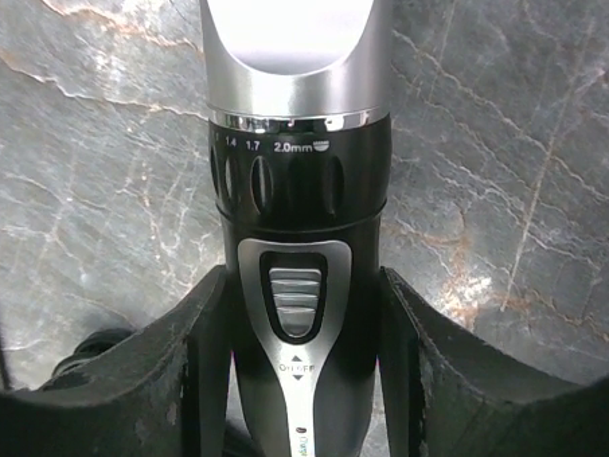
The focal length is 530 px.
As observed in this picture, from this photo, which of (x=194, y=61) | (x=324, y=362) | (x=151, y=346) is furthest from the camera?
(x=194, y=61)

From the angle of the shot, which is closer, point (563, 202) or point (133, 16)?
point (133, 16)

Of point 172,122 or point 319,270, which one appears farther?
point 172,122

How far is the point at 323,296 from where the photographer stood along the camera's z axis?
11.2cm

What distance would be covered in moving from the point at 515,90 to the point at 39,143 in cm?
13.8

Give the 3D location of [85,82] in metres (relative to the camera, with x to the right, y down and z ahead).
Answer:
(-0.061, -0.041, 0.146)

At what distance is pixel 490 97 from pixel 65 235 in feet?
0.443

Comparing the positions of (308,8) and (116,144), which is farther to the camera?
(116,144)

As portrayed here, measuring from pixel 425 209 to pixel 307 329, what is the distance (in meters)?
0.065

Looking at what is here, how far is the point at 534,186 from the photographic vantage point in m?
0.157

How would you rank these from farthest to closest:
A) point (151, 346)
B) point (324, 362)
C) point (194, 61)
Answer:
point (194, 61), point (324, 362), point (151, 346)

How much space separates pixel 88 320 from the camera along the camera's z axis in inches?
7.07

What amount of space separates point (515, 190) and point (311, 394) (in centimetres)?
8.7

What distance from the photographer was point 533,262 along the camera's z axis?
0.550 ft

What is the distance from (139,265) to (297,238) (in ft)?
0.274

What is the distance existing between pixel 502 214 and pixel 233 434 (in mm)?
116

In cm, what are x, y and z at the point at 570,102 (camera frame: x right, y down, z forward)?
(7.6, -3.6, 14.6)

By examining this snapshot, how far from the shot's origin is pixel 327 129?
0.320ft

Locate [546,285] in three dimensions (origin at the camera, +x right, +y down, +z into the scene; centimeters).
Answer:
(7.9, 1.9, 17.1)

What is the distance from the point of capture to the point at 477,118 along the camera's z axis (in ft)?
0.486

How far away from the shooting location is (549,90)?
144mm

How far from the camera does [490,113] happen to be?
0.147 meters

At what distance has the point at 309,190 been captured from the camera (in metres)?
0.101
